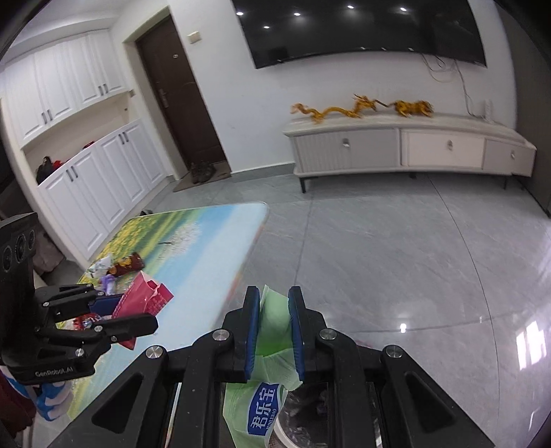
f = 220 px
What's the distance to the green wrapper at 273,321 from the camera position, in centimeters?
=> About 10.1 centimeters
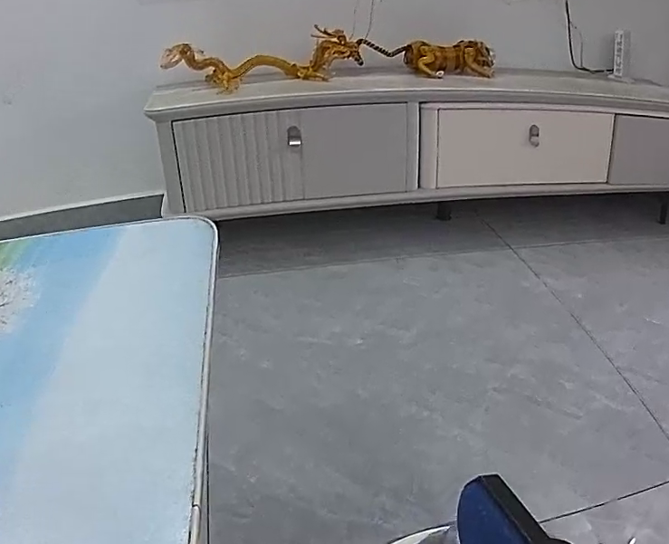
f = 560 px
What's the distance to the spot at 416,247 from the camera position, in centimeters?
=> About 143.5 centimeters
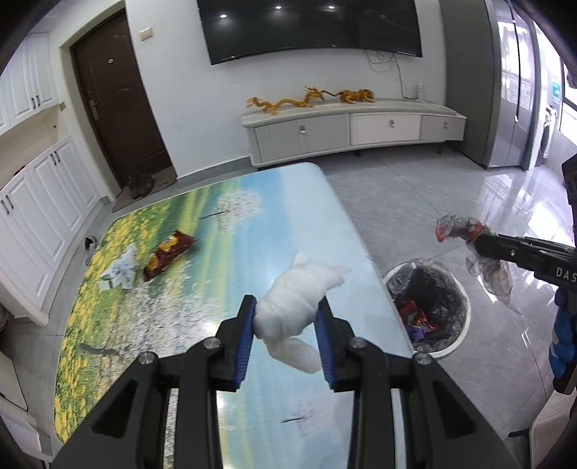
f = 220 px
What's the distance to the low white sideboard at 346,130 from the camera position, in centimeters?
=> About 122.4 centimeters
